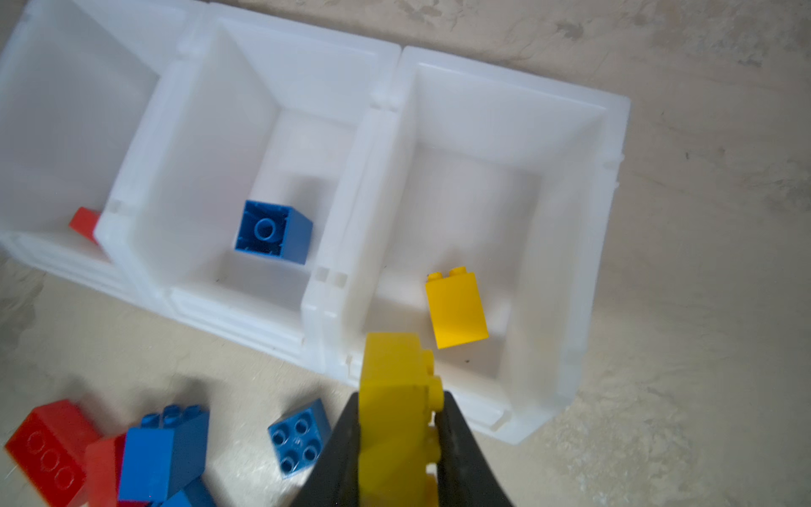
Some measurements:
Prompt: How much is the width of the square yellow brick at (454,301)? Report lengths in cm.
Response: approximately 3.2 cm

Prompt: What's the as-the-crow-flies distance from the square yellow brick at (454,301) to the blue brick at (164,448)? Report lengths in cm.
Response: approximately 20.7 cm

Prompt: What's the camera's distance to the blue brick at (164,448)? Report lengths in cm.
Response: approximately 18.4 cm

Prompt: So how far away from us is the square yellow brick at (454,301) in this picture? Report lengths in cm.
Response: approximately 17.9 cm

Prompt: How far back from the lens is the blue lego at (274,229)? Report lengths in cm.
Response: approximately 18.6 cm

